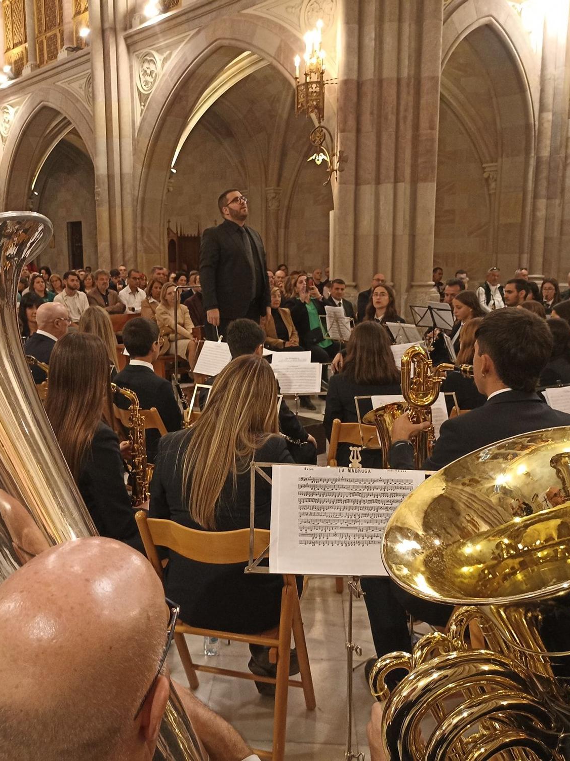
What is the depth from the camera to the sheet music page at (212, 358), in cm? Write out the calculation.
Edges: (197, 358), (232, 358)
Physical span parallel to the image plane ≈ 23.8 cm
Span in the image = 232 − 197 = 35 px
Focal length ≈ 670 px
Depth = focal length × physical span ÷ span in the image = 670 × 23.8 ÷ 35 = 455.6 cm
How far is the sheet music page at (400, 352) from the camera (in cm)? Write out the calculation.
Edges: (392, 352), (423, 343)
Physical span parallel to the image plane ≈ 22.3 cm
Span in the image = √((423 − 392)² + (352 − 343)²) = 32 px
Depth = focal length × physical span ÷ span in the image = 670 × 22.3 ÷ 32 = 466.9 cm
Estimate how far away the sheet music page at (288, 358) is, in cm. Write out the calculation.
Edges: (271, 360), (311, 359)
Physical span parallel to the image plane ≈ 24.8 cm
Span in the image = √((311 − 271)² + (360 − 359)²) = 40 px
Depth = focal length × physical span ÷ span in the image = 670 × 24.8 ÷ 40 = 415.4 cm
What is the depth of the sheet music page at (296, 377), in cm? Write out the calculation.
Edges: (270, 366), (322, 366)
Physical span parallel to the image plane ≈ 31.7 cm
Span in the image = 322 − 270 = 52 px
Depth = focal length × physical span ÷ span in the image = 670 × 31.7 ÷ 52 = 408.4 cm
